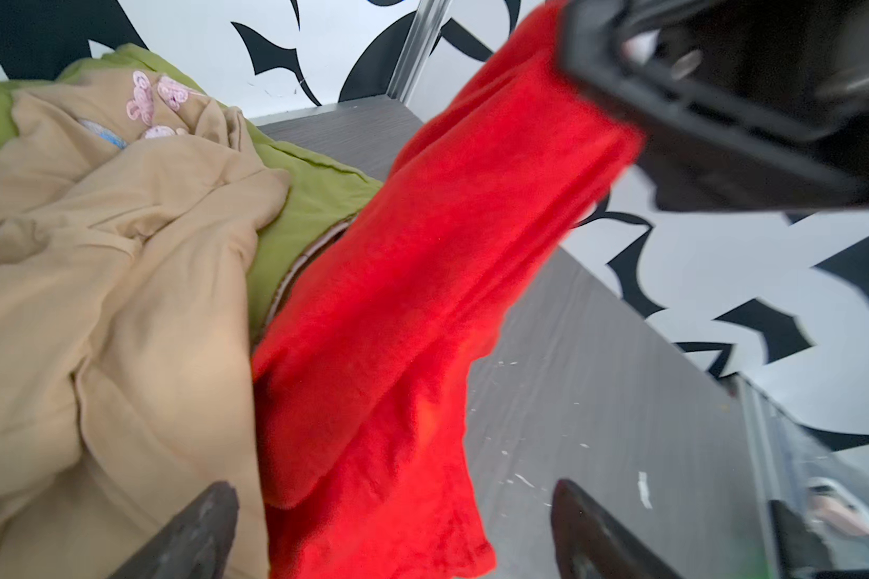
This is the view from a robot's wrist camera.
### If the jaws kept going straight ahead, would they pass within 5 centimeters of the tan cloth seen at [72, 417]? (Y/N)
N

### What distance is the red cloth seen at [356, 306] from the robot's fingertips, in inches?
2.3 inches

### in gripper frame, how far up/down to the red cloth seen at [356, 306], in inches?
up: 1.2 inches

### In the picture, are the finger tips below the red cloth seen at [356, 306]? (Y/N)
Y

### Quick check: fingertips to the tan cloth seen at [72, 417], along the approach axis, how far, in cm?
3.7 centimeters

